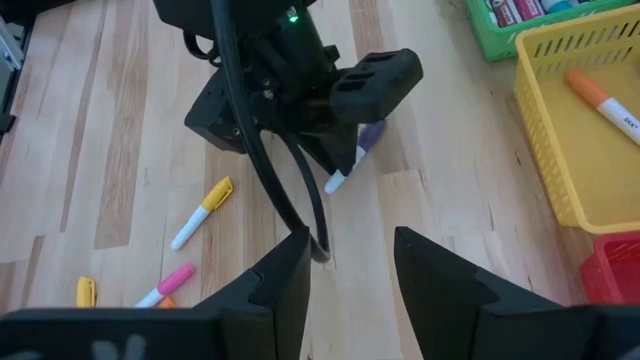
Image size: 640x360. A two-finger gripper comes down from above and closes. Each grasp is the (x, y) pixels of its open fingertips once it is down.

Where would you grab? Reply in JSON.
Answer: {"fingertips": [[194, 205], [213, 224]]}

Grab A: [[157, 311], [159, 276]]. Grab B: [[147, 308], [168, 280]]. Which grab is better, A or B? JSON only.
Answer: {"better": "A", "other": "finger_hits_object"}

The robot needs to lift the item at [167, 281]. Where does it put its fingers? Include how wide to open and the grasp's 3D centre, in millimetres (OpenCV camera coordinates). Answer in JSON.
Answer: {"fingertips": [[165, 271], [184, 305]], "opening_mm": 41, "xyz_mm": [-139, 101, 306]}

